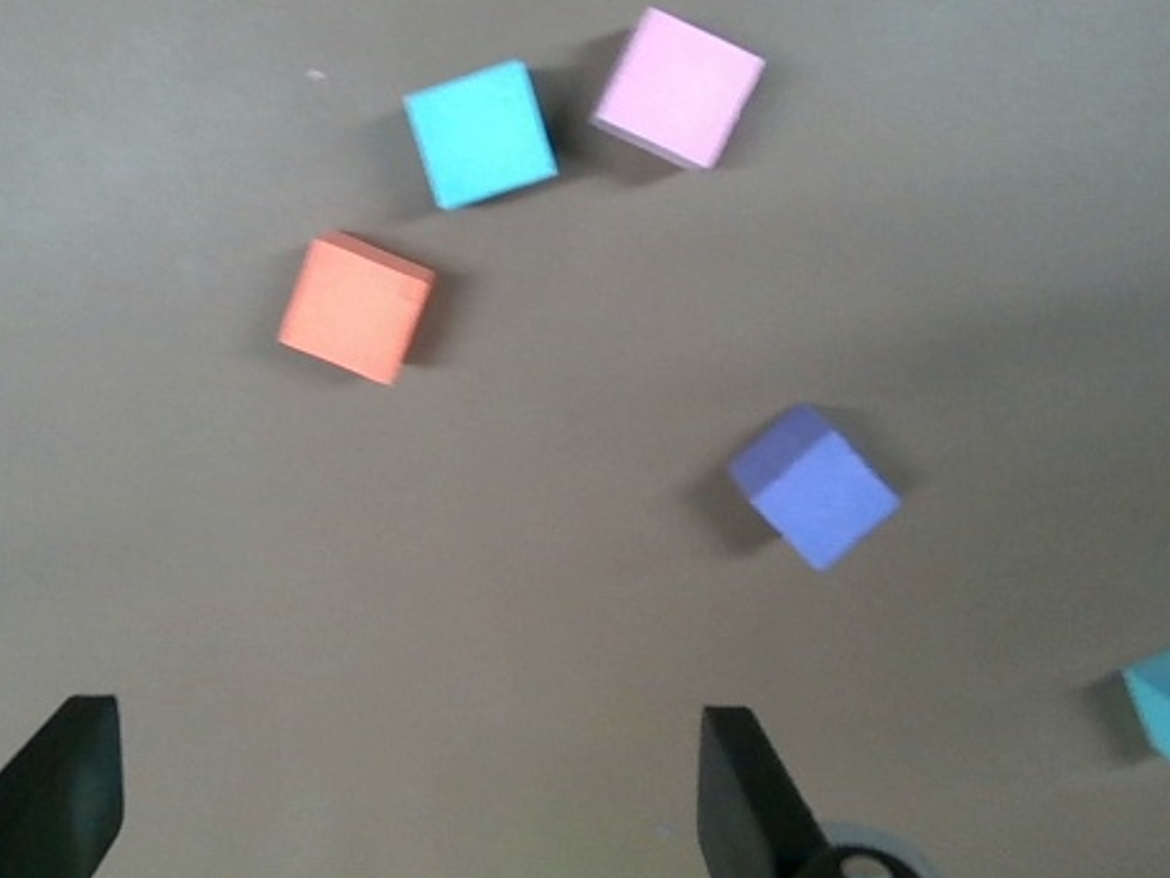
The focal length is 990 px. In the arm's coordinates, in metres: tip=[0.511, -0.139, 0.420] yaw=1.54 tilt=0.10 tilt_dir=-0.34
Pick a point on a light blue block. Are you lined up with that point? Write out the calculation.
Light blue block: at (802, 474)
Spot straight below the gripper: (478, 352)
Gap right in the image ≈ 0.176 m
Gap up in the image ≈ -0.061 m
Image right, in the arm's axes = (cos(yaw), sin(yaw)) = (cos(1.54), sin(1.54)) = (0.031, 1.000)
Image up, in the arm's axes = (-sin(yaw), cos(yaw)) = (-1.000, 0.031)
Move = gap right · image right + gap up · image up = 0.176 · (0.031, 1.000) + (-0.061) · (-1.000, 0.031) = (0.066, 0.174) m
Target = tip + move = (0.511, -0.139) + (0.066, 0.174) = (0.577, 0.035) m
Length of the move = √(0.066² + 0.174²) = 0.186 m
Lined up (within 0.02 m)? 0.186 ≥ 0.02, so no
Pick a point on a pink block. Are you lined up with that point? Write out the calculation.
Pink block: at (677, 92)
Spot straight below the gripper: (478, 352)
Gap right in the image ≈ 0.104 m
Gap up in the image ≈ 0.140 m
Image right, in the arm's axes = (cos(yaw), sin(yaw)) = (cos(1.54), sin(1.54)) = (0.031, 1.000)
Image up, in the arm's axes = (-sin(yaw), cos(yaw)) = (-1.000, 0.031)
Move = gap right · image right + gap up · image up = 0.104 · (0.031, 1.000) + 0.140 · (-1.000, 0.031) = (-0.137, 0.108) m
Target = tip + move = (0.511, -0.139) + (-0.137, 0.108) = (0.374, -0.031) m
Length of the move = √((-0.137)² + 0.108²) = 0.174 m
Lined up (within 0.02 m)? 0.174 ≥ 0.02, so no
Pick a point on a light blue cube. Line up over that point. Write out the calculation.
Light blue cube: at (479, 128)
Spot straight below the gripper: (478, 352)
Gap right in the image ≈ 0.004 m
Gap up in the image ≈ 0.125 m
Image right, in the arm's axes = (cos(yaw), sin(yaw)) = (cos(1.54), sin(1.54)) = (0.031, 1.000)
Image up, in the arm's axes = (-sin(yaw), cos(yaw)) = (-1.000, 0.031)
Move = gap right · image right + gap up · image up = 0.004 · (0.031, 1.000) + 0.125 · (-1.000, 0.031) = (-0.125, 0.008) m
Target = tip + move = (0.511, -0.139) + (-0.125, 0.008) = (0.386, -0.131) m
Length of the move = √((-0.125)² + 0.008²) = 0.125 m
Lined up before moving (within 0.02 m)? 0.125 ≥ 0.02, so no
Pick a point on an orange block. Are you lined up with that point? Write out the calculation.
Orange block: at (359, 296)
Spot straight below the gripper: (478, 352)
Gap right in the image ≈ -0.060 m
Gap up in the image ≈ 0.040 m
Image right, in the arm's axes = (cos(yaw), sin(yaw)) = (cos(1.54), sin(1.54)) = (0.031, 1.000)
Image up, in the arm's axes = (-sin(yaw), cos(yaw)) = (-1.000, 0.031)
Move = gap right · image right + gap up · image up = -0.060 · (0.031, 1.000) + 0.040 · (-1.000, 0.031) = (-0.042, -0.059) m
Target = tip + move = (0.511, -0.139) + (-0.042, -0.059) = (0.469, -0.198) m
Length of the move = √((-0.042)² + (-0.059)²) = 0.072 m
Lined up (within 0.02 m)? 0.072 ≥ 0.02, so no
